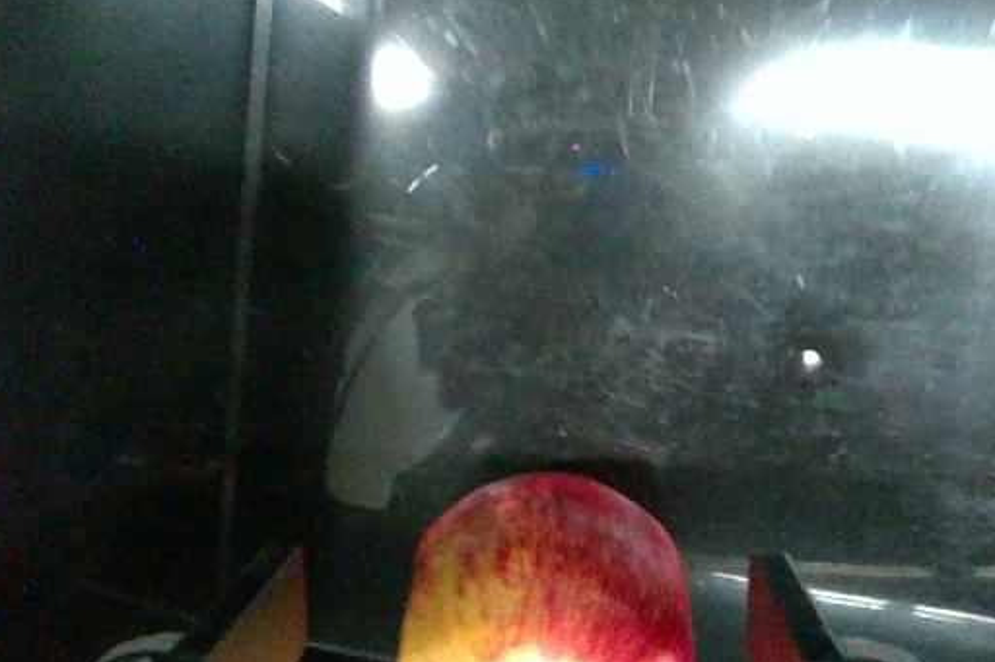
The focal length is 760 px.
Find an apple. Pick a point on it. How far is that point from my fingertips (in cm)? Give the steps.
Where the fingertips would meet: pixel (526, 591), depth ≈ 16.4 cm
Apple: pixel (548, 620), depth ≈ 14.2 cm
Ahead = object depth - fingertip depth = 14.2 - 16.4 = -2.2 cm
Right of the fingertips ≈ 0.6 cm
Down from the fingertips ≈ -0.3 cm
Straight-line distance = sqrt(ahead^2 + right^2 + down^2) = sqrt((-2.2)^2 + 0.6^2 + (-0.3)^2) = 2.3 cm
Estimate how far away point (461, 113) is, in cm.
18.5
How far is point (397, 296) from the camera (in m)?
0.197
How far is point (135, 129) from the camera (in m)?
0.147
